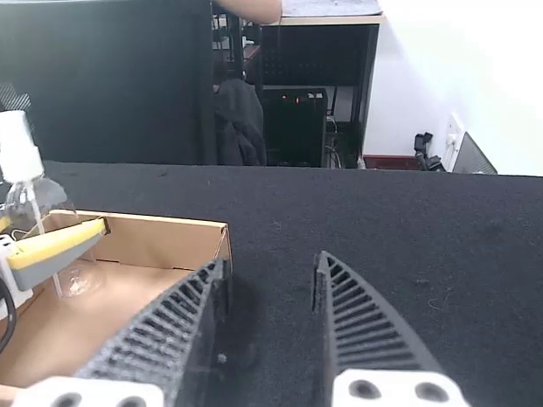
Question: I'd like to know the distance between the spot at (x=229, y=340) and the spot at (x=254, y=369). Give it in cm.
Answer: They're about 2.7 cm apart.

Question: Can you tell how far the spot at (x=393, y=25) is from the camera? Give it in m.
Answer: About 1.494 m from the camera.

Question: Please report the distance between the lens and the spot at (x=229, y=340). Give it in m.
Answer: Close to 0.264 m.

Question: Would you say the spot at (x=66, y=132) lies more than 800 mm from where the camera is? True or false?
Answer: False.

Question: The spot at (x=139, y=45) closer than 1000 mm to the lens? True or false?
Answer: True.

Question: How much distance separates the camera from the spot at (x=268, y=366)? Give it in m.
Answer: Around 0.248 m.

